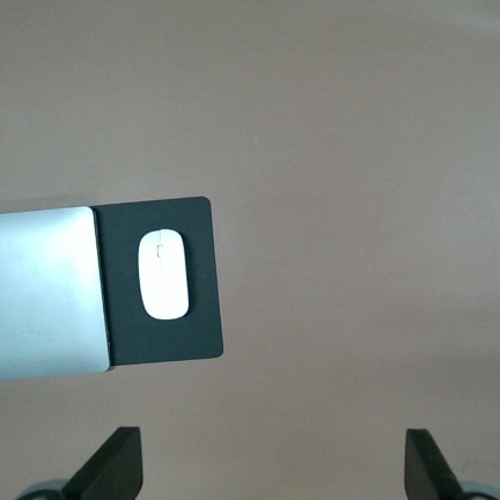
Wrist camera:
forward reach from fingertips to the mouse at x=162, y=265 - 0.404 m
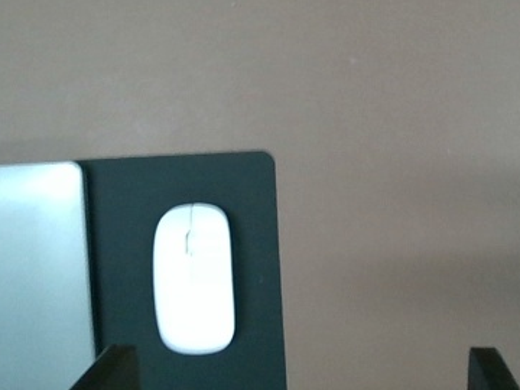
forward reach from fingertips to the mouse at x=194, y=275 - 0.256 m
